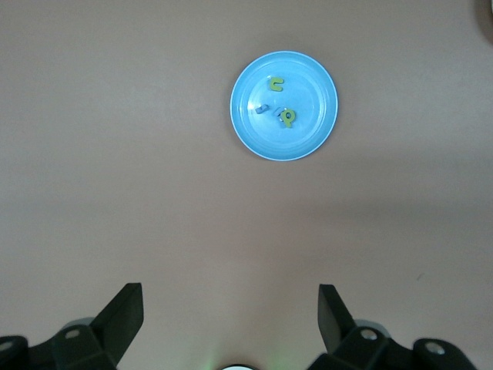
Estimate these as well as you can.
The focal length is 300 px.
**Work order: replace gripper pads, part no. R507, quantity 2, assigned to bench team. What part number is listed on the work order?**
R507

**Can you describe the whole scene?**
A round blue plate holding a few small green and blue pieces, some shaped like letters, sits on a pale, plain surface. Two dark gripper fingers reach in from the bottom corners, and part of a white round object shows at the bottom edge.

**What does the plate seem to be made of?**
It seems to be made of smooth plastic.

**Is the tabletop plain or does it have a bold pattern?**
Plain, with no bold pattern

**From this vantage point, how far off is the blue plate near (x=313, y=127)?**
0.574 m

